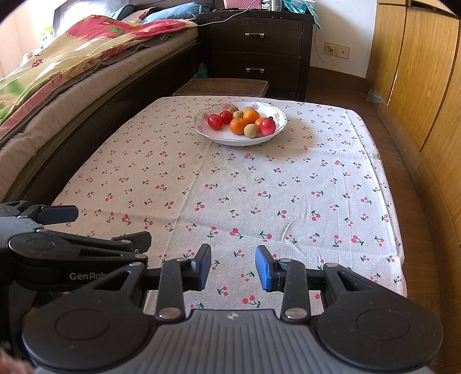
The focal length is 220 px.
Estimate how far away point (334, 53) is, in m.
1.05
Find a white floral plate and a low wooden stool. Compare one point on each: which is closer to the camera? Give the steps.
White floral plate: at (279, 117), depth ≈ 41.2 cm
Low wooden stool: at (199, 86), depth ≈ 62.1 cm
Depths: 41.2 < 62.1
Answer: white floral plate
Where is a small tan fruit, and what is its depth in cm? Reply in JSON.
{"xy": [252, 129], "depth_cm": 37.8}
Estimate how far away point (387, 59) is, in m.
0.73
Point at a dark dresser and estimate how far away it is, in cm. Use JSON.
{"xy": [258, 44], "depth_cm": 84.4}
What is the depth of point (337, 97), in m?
1.10
